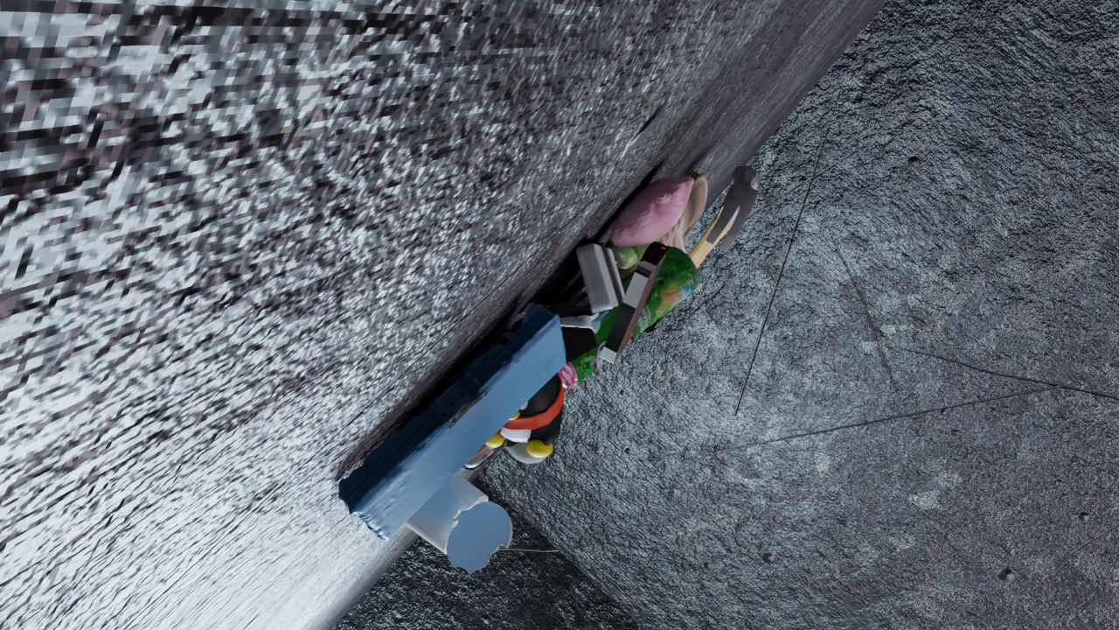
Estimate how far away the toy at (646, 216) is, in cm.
82.6
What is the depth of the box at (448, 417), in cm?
71.7
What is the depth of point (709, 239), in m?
1.20
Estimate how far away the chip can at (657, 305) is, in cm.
99.0
